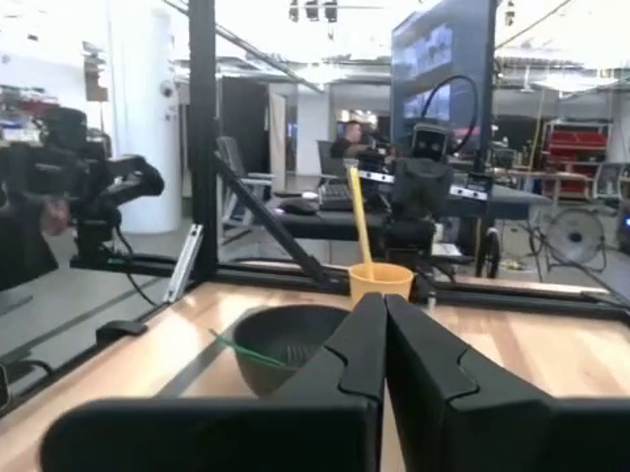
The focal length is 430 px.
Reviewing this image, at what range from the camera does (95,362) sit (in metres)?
0.511

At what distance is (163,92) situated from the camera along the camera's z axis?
4146mm

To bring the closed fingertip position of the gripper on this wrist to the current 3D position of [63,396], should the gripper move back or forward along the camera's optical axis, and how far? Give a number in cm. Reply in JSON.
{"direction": "forward", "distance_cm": 33.8}

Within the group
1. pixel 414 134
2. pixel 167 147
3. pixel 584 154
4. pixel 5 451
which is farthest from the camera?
pixel 584 154

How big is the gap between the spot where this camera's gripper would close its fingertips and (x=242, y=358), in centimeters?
30.9

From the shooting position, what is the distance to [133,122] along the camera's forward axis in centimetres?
406.2

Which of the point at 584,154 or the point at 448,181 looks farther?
the point at 584,154

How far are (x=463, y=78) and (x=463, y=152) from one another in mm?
169

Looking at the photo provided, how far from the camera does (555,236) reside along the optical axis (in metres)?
3.928

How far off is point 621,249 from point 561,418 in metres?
5.420

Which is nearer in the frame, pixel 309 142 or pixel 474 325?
pixel 474 325

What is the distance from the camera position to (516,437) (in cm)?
4.0

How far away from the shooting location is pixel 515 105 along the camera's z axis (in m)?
4.760

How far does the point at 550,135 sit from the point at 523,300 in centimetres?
487.7

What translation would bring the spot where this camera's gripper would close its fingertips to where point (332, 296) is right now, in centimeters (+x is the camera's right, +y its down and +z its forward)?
(1.5, 8.8, 63.8)

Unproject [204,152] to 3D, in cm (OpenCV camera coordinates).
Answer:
(-19.1, -14.5, 75.3)

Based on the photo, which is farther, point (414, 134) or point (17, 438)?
point (414, 134)

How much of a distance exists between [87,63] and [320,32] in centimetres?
238.6

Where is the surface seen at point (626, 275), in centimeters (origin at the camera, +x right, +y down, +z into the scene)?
(282.6, 36.3, 364.6)

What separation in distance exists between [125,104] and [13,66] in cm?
97.2

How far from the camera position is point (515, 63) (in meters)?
4.558

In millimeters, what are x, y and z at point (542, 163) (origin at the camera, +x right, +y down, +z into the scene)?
(2694, -861, 4845)

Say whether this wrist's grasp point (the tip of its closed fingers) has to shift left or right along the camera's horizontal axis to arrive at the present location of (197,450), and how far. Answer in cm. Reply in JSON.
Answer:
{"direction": "left", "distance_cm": 2.8}

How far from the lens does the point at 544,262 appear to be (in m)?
3.806

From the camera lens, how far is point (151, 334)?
58.7 centimetres

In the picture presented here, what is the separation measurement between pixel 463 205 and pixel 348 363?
529mm

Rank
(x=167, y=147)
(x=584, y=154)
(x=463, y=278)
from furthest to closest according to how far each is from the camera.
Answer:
(x=584, y=154)
(x=167, y=147)
(x=463, y=278)
